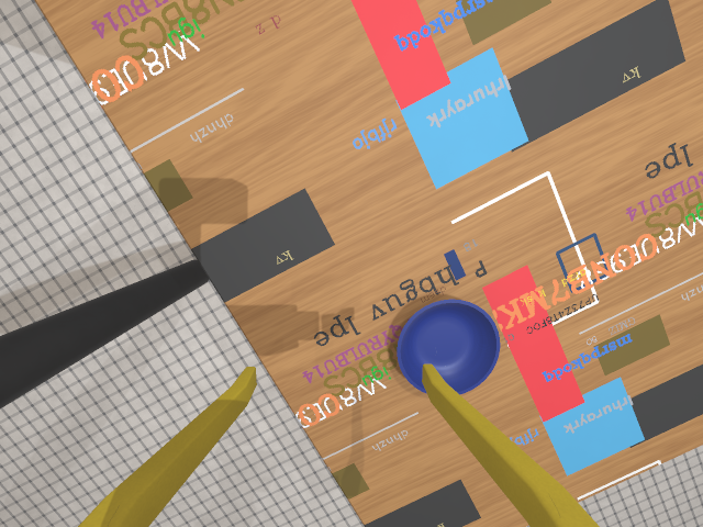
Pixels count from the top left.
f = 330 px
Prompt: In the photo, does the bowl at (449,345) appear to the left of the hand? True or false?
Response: false

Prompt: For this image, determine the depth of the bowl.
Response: 0.291 m

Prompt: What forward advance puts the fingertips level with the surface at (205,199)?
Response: 0.116 m

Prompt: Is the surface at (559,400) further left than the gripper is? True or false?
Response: false

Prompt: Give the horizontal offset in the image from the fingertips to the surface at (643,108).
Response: 0.245 m right

